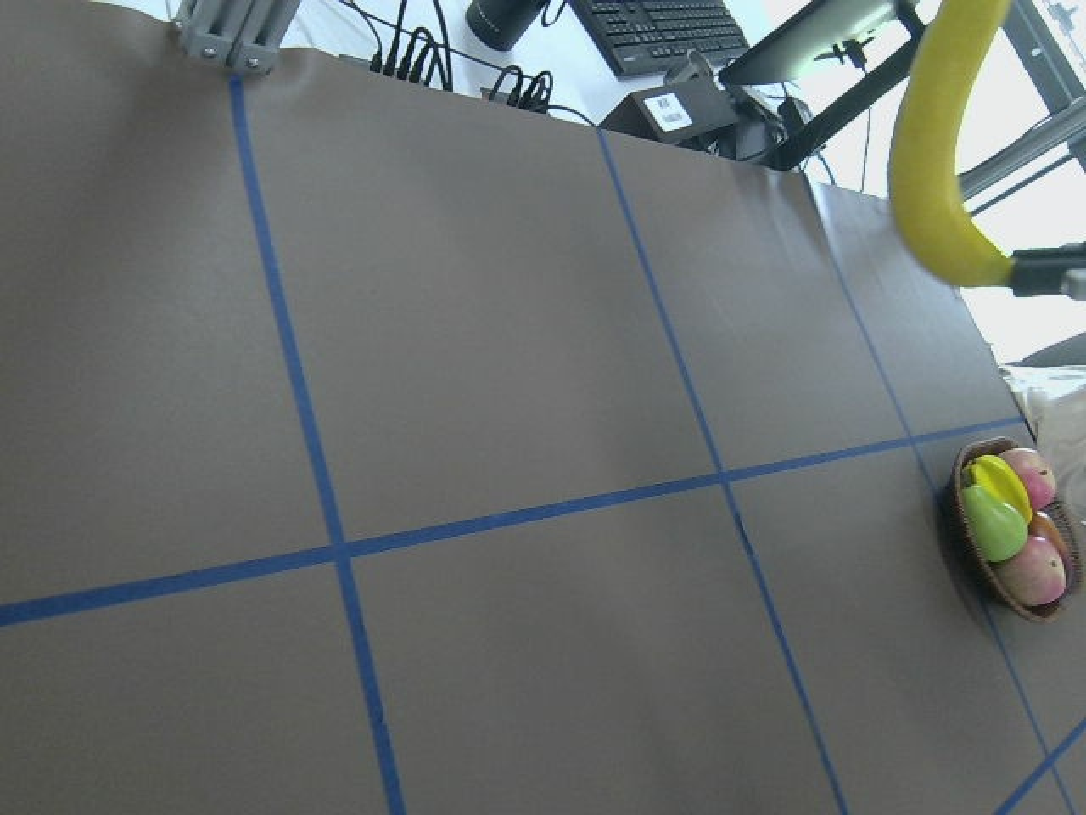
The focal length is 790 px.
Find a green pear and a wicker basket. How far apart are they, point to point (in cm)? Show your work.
Green pear: pixel (996, 525), depth ≈ 92.5 cm
Wicker basket: pixel (1046, 612), depth ≈ 96.4 cm
Gap across the image ≈ 14.1 cm
Depth gap = 96.4 - 92.5 = 3.9 cm
Straight-line distance = √(gap across the image² + depth gap²) = √(14.1² + 3.9²) = 14.6 cm
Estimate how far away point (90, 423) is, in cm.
43.4
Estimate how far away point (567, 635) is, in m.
0.571
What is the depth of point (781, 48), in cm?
103.3
